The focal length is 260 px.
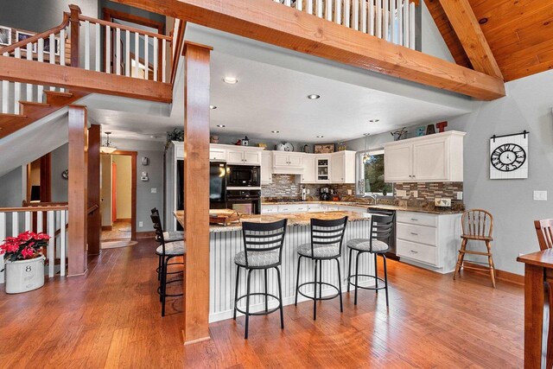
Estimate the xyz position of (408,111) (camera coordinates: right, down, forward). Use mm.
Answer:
(1980, -1091, 3859)

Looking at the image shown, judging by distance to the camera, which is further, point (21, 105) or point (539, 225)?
point (21, 105)

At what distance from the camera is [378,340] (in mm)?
2115

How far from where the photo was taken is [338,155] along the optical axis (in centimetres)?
623

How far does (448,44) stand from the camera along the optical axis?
11.4 ft

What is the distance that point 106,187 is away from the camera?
7266 millimetres

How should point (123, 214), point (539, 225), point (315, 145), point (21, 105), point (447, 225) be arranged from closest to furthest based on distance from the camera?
point (539, 225) < point (21, 105) < point (447, 225) < point (315, 145) < point (123, 214)

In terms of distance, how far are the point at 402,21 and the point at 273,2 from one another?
1.96m

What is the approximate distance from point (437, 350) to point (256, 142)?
16.8 ft

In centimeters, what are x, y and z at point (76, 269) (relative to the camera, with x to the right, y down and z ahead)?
(-276, 117, 354)

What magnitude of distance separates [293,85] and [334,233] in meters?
1.71

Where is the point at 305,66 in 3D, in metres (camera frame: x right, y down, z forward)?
(0.29, -1.17, 2.57)

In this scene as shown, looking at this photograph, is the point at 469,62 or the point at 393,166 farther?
the point at 393,166

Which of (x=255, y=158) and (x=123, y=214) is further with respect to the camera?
(x=123, y=214)

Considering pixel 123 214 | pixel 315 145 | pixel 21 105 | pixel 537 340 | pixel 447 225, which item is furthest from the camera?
pixel 123 214

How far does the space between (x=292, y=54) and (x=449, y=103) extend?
2598mm

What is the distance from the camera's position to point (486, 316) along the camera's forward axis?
8.16 feet

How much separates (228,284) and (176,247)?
0.67 metres

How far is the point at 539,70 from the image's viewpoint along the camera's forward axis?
321 cm

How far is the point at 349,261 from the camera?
2.99 meters

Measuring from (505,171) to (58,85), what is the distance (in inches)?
229

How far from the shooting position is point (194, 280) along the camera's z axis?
2.06 m

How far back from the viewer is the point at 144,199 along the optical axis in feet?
20.2
